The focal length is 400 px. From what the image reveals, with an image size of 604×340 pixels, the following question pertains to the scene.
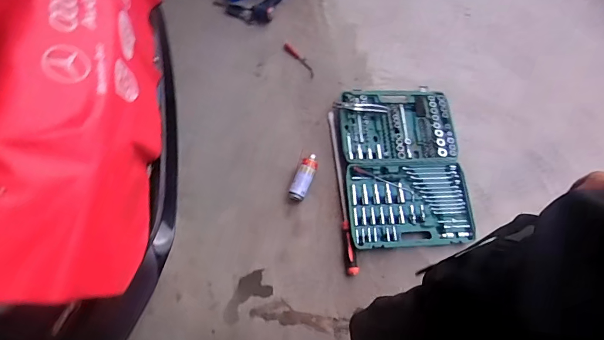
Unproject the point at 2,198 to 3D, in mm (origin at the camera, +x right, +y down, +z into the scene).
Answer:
(-532, 50, 729)

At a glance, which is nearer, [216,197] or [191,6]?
[216,197]

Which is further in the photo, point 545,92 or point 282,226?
point 545,92

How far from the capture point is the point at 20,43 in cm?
83.6

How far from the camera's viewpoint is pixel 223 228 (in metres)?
1.538

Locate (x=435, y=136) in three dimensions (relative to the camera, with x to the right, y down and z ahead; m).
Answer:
(0.538, -0.134, 1.568)

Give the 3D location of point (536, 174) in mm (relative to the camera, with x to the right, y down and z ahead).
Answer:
(971, 19, 1598)

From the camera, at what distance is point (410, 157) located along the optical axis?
1.537m

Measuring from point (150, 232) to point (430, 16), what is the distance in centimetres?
150.0

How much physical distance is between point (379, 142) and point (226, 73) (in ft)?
2.185

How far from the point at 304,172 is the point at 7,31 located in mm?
949

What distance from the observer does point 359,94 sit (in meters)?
1.597

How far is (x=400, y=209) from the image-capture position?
144.3cm

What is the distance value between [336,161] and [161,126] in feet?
2.264

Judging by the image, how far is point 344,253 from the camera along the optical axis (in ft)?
4.645

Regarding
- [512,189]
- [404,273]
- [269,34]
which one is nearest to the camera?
[404,273]

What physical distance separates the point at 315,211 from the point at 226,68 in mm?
681

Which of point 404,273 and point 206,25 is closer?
point 404,273

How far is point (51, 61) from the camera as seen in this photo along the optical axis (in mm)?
847

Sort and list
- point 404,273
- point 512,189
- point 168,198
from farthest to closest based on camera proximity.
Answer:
point 512,189
point 404,273
point 168,198

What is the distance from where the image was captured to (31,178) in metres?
0.762

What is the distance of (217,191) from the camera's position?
1575mm

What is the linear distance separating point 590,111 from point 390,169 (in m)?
1.125
